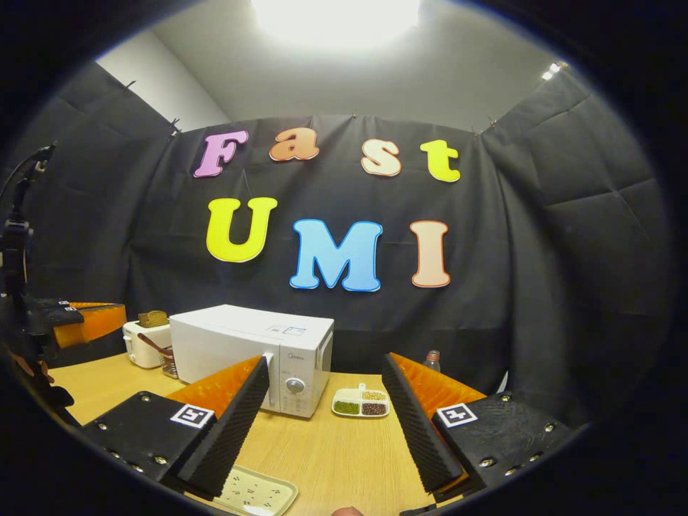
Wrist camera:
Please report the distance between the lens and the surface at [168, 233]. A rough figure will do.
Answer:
866 mm
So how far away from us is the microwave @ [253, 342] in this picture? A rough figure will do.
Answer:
426 mm
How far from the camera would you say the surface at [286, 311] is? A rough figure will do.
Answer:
842 mm
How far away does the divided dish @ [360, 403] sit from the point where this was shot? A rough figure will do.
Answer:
497 mm
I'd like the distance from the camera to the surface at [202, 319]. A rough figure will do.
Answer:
500 mm
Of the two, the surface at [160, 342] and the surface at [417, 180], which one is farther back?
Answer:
the surface at [417, 180]
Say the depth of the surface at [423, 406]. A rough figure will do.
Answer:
81 mm
